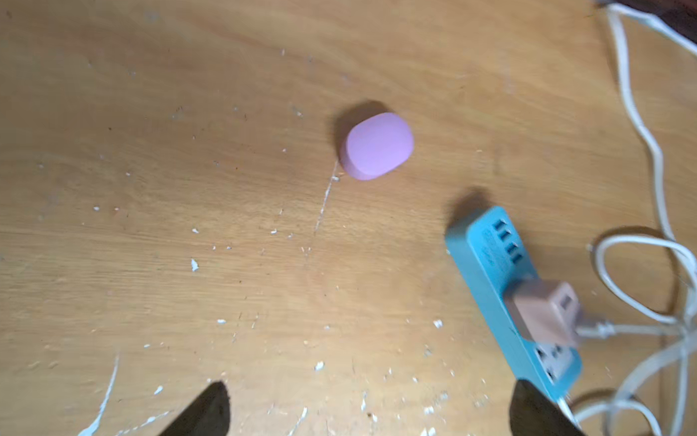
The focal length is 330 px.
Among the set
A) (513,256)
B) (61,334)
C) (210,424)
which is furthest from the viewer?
(513,256)

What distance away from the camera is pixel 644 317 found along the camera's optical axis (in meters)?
0.370

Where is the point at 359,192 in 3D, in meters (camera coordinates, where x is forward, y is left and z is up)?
(0.268, -0.010, 0.020)

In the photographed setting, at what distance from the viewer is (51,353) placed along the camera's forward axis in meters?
0.194

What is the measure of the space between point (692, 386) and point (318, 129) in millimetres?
518

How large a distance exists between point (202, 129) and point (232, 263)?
0.089 m

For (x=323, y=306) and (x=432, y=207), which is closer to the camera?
(x=323, y=306)

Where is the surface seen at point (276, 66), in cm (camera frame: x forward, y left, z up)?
(25.8, 5.4, 11.0)

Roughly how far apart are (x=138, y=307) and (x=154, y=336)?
0.019m

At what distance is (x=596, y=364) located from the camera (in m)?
0.335

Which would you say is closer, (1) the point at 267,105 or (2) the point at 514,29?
(1) the point at 267,105

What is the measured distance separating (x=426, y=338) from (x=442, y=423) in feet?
0.207

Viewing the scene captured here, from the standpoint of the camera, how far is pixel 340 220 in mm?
260

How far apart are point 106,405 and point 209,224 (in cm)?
10.9

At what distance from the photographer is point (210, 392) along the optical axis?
9.4 cm

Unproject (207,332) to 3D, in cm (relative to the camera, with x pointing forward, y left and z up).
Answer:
(22.0, 8.9, -6.8)

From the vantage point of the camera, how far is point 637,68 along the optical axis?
16.95 inches

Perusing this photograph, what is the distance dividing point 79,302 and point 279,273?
4.46 inches

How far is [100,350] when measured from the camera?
0.201 metres

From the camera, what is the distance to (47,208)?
0.659 ft

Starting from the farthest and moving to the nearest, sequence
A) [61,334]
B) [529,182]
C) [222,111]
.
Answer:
[529,182], [222,111], [61,334]

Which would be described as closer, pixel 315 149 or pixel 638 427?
pixel 315 149

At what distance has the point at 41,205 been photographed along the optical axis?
0.200 meters
